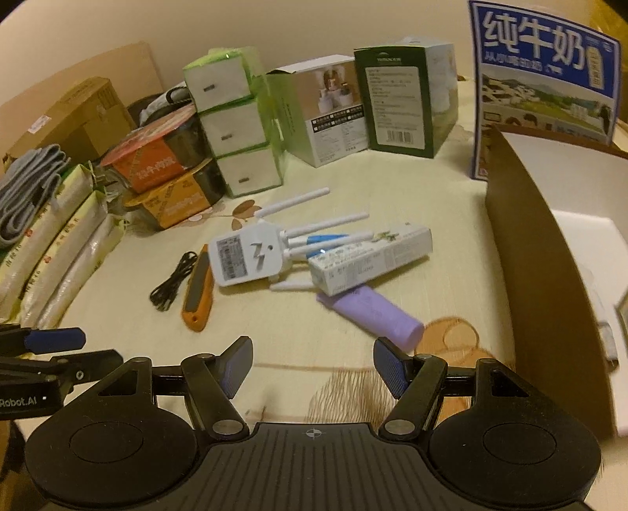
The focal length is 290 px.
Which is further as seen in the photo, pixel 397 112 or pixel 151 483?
pixel 397 112

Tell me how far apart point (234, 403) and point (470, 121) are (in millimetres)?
734

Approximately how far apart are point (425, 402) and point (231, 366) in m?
0.069

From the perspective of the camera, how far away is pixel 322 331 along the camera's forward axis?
0.891 ft

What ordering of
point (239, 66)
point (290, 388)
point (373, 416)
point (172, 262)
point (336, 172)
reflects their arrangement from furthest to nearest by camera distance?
point (336, 172) > point (172, 262) > point (239, 66) > point (290, 388) > point (373, 416)

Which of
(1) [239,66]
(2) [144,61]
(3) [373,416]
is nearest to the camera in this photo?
(3) [373,416]

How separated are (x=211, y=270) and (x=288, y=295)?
0.366ft

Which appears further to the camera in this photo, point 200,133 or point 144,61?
point 144,61

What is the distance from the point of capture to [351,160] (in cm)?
51.0

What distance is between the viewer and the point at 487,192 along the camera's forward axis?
0.335m

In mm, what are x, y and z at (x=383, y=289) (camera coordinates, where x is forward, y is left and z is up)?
(292, -71, -17)

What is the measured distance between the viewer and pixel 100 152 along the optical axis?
546 mm

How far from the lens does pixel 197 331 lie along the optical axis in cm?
30.2

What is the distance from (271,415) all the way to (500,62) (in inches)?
18.83

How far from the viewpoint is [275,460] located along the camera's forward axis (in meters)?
0.048

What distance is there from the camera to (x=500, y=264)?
0.905 feet

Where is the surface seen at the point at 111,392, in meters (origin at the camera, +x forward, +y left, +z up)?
(0.064, 0.058, -0.034)

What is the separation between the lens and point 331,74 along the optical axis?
411 mm

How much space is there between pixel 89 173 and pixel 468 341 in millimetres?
685

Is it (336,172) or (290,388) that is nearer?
(290,388)

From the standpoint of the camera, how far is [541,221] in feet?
0.541

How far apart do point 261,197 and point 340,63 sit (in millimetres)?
273

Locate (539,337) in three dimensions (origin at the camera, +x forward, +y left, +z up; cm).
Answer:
(15.9, -16.2, -4.6)
